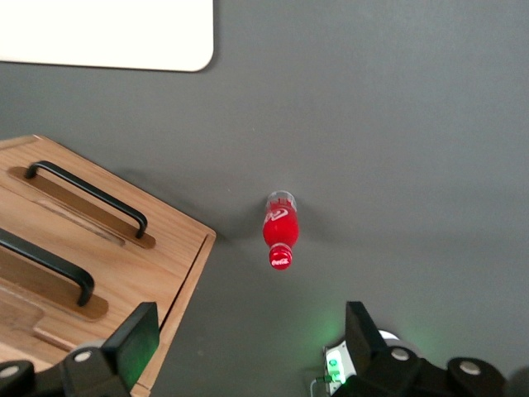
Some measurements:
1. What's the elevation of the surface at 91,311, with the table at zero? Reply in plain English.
Relative to the table, the height of the surface at 91,311 is 27.7 centimetres.
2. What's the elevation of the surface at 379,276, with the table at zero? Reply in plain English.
Relative to the table, the height of the surface at 379,276 is 0.0 centimetres.
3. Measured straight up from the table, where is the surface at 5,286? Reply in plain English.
Relative to the table, the height of the surface at 5,286 is 29.0 centimetres.
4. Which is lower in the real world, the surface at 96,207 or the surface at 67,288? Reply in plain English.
The one that's lower is the surface at 96,207.
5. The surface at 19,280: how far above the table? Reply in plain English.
Relative to the table, the height of the surface at 19,280 is 28.1 centimetres.
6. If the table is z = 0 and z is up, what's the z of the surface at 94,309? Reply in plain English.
Measured up from the table, the surface at 94,309 is at 27.4 centimetres.
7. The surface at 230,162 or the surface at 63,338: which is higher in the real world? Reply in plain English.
Of the surface at 230,162 and the surface at 63,338, the surface at 63,338 is higher.
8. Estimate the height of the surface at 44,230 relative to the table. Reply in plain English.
The surface at 44,230 is 20.2 centimetres above the table.
